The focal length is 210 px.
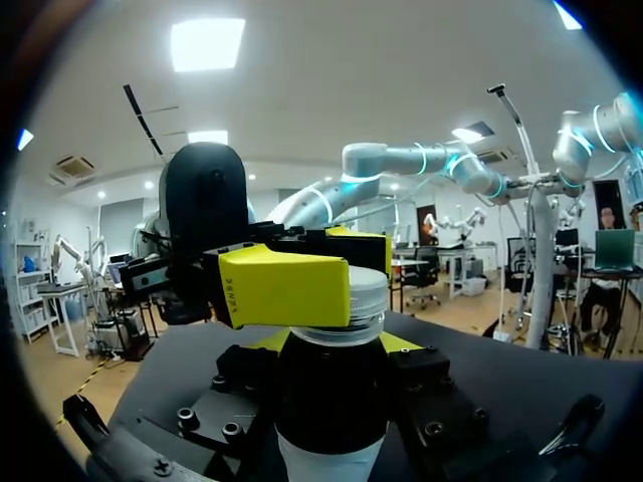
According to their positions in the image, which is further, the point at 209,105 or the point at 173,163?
the point at 209,105

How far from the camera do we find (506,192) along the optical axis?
0.631 metres

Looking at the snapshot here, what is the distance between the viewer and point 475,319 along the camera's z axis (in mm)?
2207

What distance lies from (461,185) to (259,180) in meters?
3.955

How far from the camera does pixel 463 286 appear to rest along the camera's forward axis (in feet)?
11.143

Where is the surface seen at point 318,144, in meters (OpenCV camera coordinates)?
(-0.141, -1.501, 2.812)

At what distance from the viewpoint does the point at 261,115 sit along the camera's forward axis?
1.943 metres

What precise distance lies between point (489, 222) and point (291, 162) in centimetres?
466.9

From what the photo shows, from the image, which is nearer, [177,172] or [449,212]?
[177,172]

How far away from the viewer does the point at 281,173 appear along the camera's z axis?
3756mm

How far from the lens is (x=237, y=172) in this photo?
0.168 meters

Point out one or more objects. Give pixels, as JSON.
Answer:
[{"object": "cap", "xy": [368, 290]}]

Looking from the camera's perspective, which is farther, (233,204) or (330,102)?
(330,102)

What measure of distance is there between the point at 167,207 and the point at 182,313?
78.01 inches

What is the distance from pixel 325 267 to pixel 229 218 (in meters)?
0.131

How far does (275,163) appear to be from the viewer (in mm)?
3285

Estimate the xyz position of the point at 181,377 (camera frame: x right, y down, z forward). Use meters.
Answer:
(-0.291, 0.255, 0.287)

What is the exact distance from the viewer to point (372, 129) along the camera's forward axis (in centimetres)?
245.7
